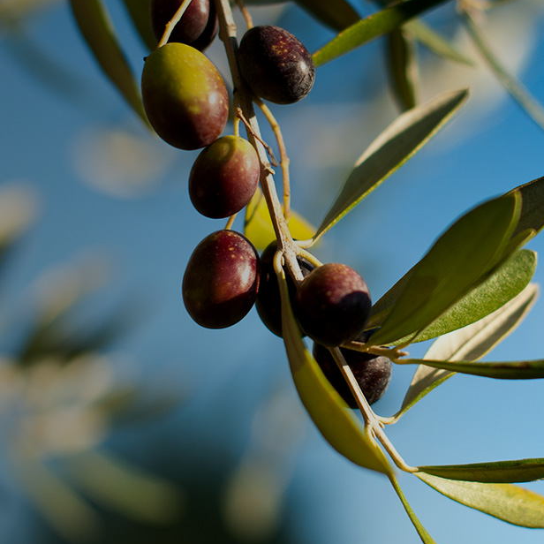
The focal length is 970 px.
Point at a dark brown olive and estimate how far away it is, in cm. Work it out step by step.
Pixel: (221, 280)
Edges: (208, 328), (234, 230)
Apparent size = √((234 - 208)² + (328 - 230)²) = 101 px
Physical size ≈ 2.0 cm
Depth = focal length × physical size / apparent size = 970 × 2.0 / 101 = 19.2 cm
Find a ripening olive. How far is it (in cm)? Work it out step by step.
Pixel: (184, 96)
Edges: (163, 45), (204, 146)
Apparent size = √((204 - 163)² + (146 - 45)²) = 109 px
Physical size ≈ 2.1 cm
Depth = focal length × physical size / apparent size = 970 × 2.1 / 109 = 18.7 cm
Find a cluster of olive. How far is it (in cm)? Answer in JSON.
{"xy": [237, 182], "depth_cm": 18.9}
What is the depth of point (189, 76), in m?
0.189
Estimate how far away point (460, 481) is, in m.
0.196
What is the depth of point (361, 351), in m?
0.194
